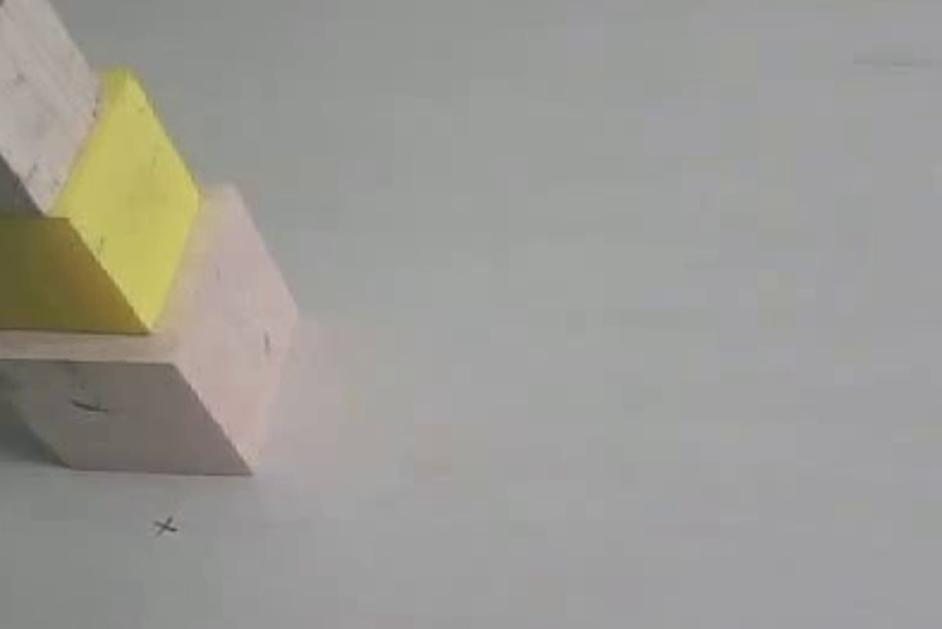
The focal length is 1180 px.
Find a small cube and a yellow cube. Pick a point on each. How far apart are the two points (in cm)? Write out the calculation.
Small cube: pixel (173, 400), depth ≈ 40.6 cm
Yellow cube: pixel (87, 264), depth ≈ 36.0 cm
Gap in the image plane ≈ 4.4 cm
Depth gap = 40.6 - 36.0 = 4.6 cm
Straight-line distance = √(gap in the image plane² + depth gap²) = √(4.4² + 4.6²) = 6.4 cm
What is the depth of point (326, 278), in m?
0.50
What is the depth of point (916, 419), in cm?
40.6
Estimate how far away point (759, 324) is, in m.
0.44
